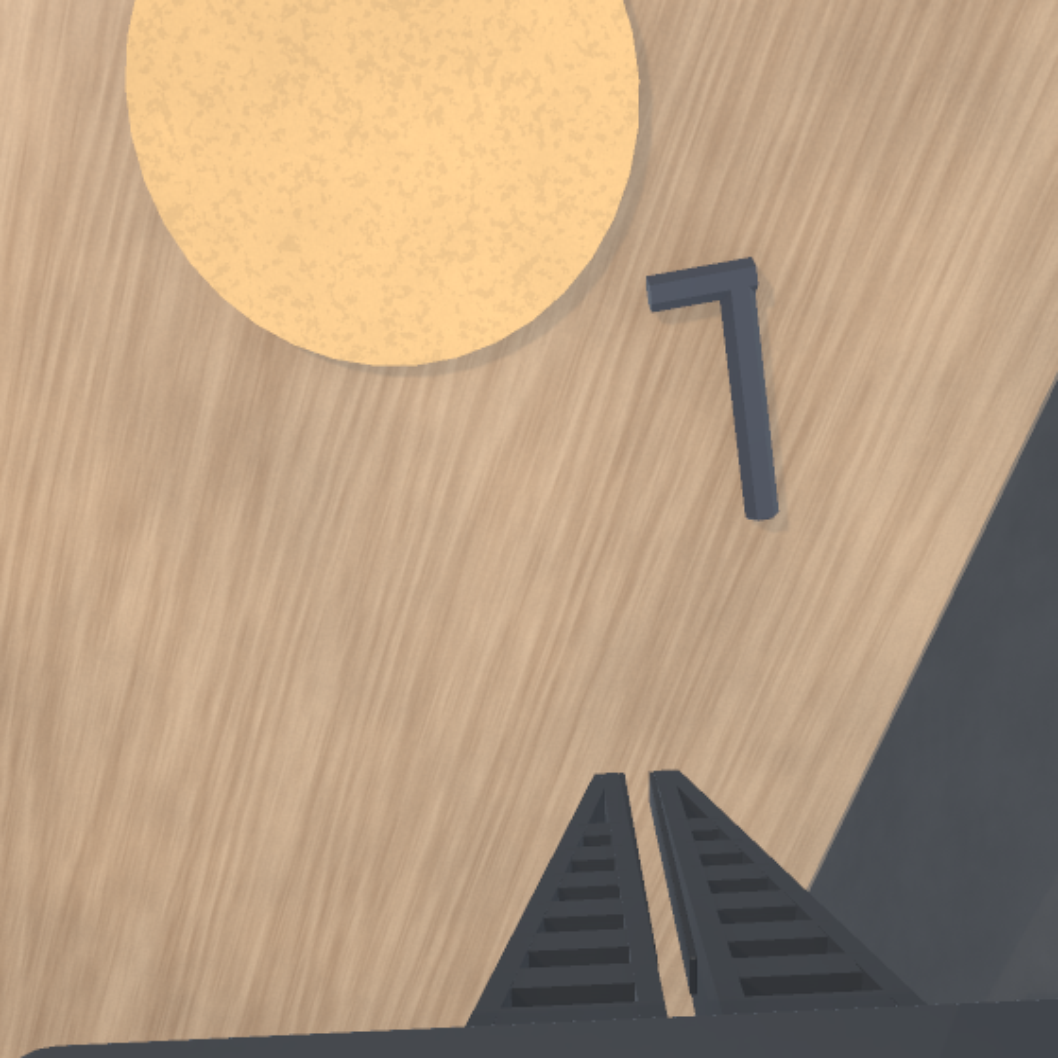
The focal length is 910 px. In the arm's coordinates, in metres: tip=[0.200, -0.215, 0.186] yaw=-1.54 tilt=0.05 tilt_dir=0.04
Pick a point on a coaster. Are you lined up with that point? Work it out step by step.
Coaster: at (384, 159)
Spot straight below the gripper: (589, 560)
Offset right in the picture ~ -0.037 m
Offset up in the picture ~ 0.087 m
Picture right, in the arm's axes = (cos(yaw), sin(yaw)) = (cos(-1.54), sin(-1.54)) = (0.031, -1.000)
Picture up, in the arm's axes = (-sin(yaw), cos(yaw)) = (1.000, 0.031)
Move = offset right * picture right + offset up * picture up = -0.037 * (0.031, -1.000) + 0.087 * (1.000, 0.031) = (0.086, 0.040) m
Target = tip + move = (0.200, -0.215) + (0.086, 0.040) = (0.286, -0.175) m
Length of the move = sqrt(0.086**2 + 0.040**2) = 0.095 m
Lined up (within 0.02 m)? 0.095 >= 0.02, so no
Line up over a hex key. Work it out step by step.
Hex key: at (741, 365)
Spot straight below the gripper: (589, 560)
Offset right in the picture ~ 0.033 m
Offset up in the picture ~ 0.043 m
Picture right, in the arm's axes = (cos(yaw), sin(yaw)) = (cos(-1.54), sin(-1.54)) = (0.031, -1.000)
Picture up, in the arm's axes = (-sin(yaw), cos(yaw)) = (1.000, 0.031)
Move = offset right * picture right + offset up * picture up = 0.033 * (0.031, -1.000) + 0.043 * (1.000, 0.031) = (0.044, -0.032) m
Target = tip + move = (0.200, -0.215) + (0.044, -0.032) = (0.244, -0.247) m
Length of the move = sqrt(0.044**2 + (-0.032)**2) = 0.054 m
Lined up already (within 0.02 m)? 0.054 >= 0.02, so no
